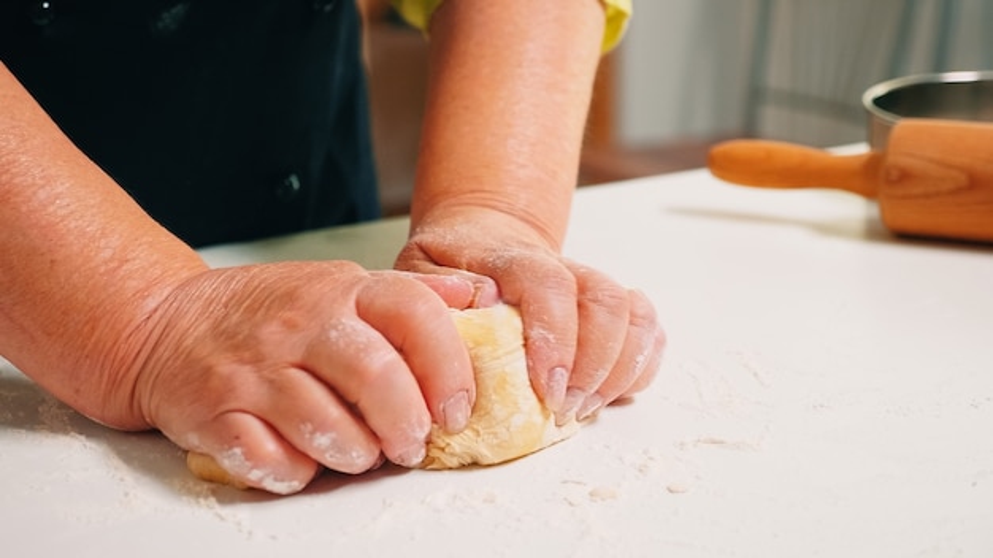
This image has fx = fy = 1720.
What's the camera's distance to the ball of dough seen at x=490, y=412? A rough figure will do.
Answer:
70 centimetres
